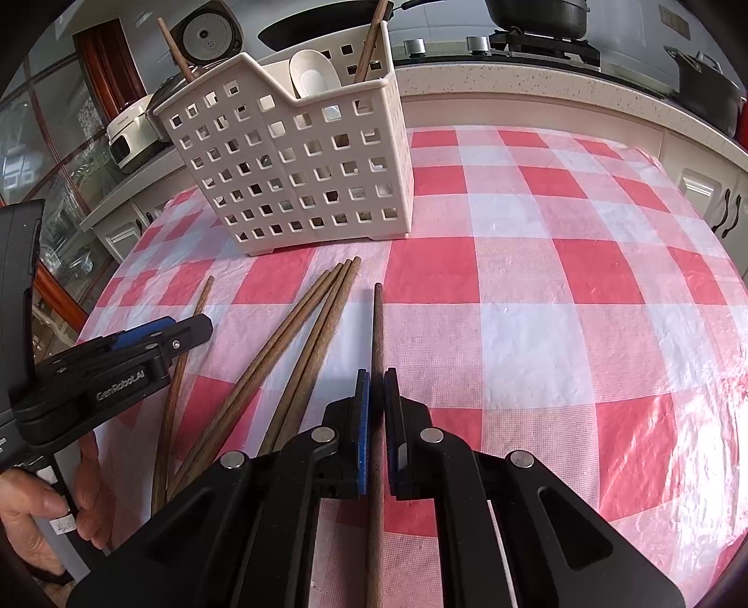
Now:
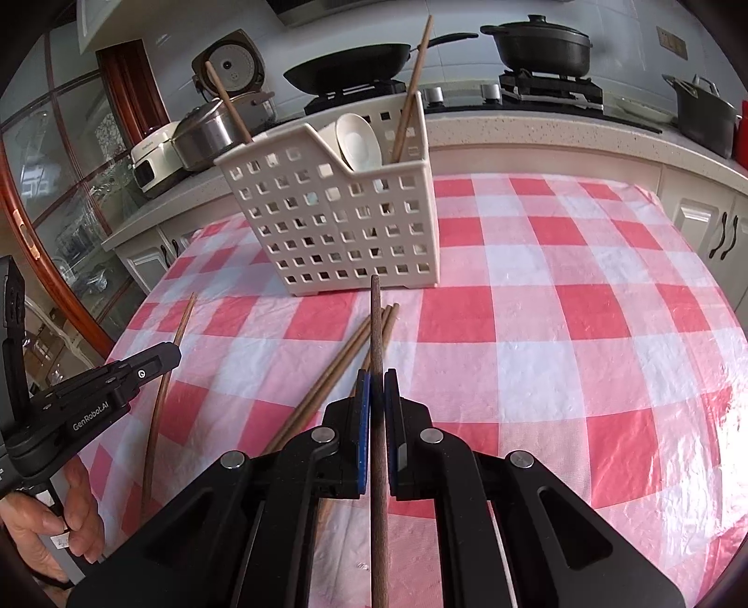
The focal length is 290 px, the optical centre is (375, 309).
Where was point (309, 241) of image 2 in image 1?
[256, 189]
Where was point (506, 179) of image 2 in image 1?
[493, 131]
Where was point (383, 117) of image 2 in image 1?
[344, 51]
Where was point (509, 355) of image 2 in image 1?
[496, 320]
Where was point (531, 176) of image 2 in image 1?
[522, 129]
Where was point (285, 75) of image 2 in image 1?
[260, 36]
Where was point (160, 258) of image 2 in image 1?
[136, 233]
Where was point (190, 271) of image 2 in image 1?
[155, 241]
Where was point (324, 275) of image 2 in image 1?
[276, 228]
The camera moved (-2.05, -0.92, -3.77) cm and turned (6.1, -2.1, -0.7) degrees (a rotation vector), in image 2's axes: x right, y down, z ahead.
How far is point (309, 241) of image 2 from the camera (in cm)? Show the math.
In image 1: (256, 189)
Lens distortion: too large to triangulate
Depth by eye ≈ 22.0 cm
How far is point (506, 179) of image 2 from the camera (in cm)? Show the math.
In image 1: (493, 131)
Lens distortion: too large to triangulate
Depth by eye ≈ 35.2 cm
